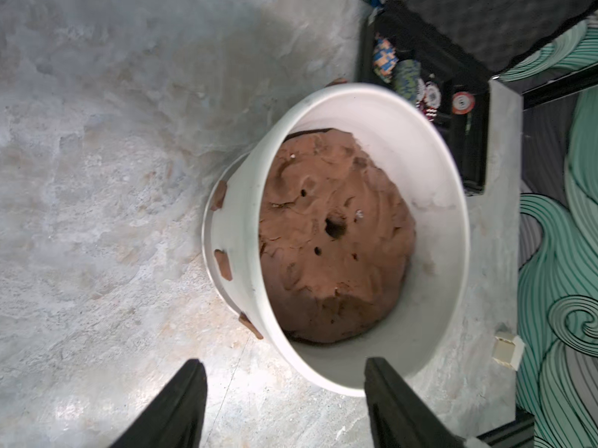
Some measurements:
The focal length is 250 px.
Q1. Which is farther out, the point at (299, 108) or the point at (480, 356)?
A1. the point at (480, 356)

Q2. which is nearer, the point at (467, 399) or the point at (142, 256)
A2. the point at (142, 256)

Q3. Estimate how far from the lens the point at (353, 361) is. In centimeters, please. Round it.
A3. 21 centimetres

Q4. Checking: how far is the point at (315, 177) from my camera right now (centimeters)? Round it.
A4. 22 centimetres

Q5. Is the point at (39, 174) less than 9 centimetres from the camera? True or false?
A5. false

Q6. Next, the distance between the point at (142, 256) and the point at (315, 177). In centimeters, please. Round it.
A6. 19 centimetres

Q7. Give an estimate of the distance between the point at (467, 399) and the point at (353, 361). In centimeters, please. Round it.
A7. 47 centimetres

Q8. From the point at (480, 356), how far is the point at (39, 174) (centimeters)? Round it.
A8. 75 centimetres

